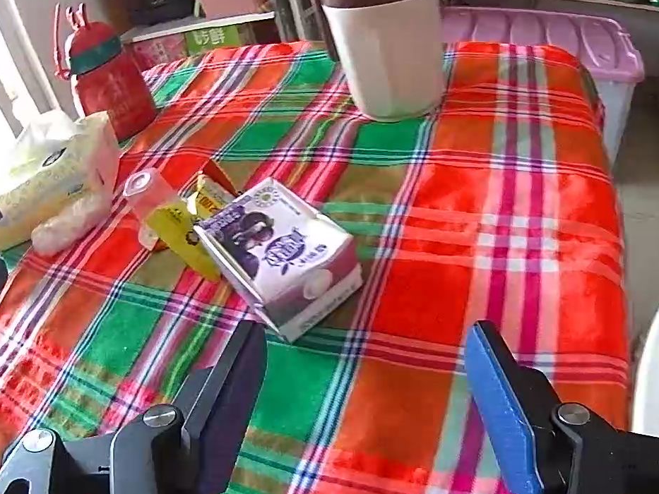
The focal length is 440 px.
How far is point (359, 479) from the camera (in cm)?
14.5
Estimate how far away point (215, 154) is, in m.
0.334
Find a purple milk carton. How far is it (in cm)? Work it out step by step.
Location: (285, 255)
Edge pixels: (237, 290), (326, 216)
Apparent size = sqrt((326 - 237)^2 + (290 - 216)^2) = 116 px
Real size: about 5.4 cm
Distance from the camera = focal length * real size / apparent size = 440 * 5.4 / 116 = 20.5 cm
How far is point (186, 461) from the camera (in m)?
0.066
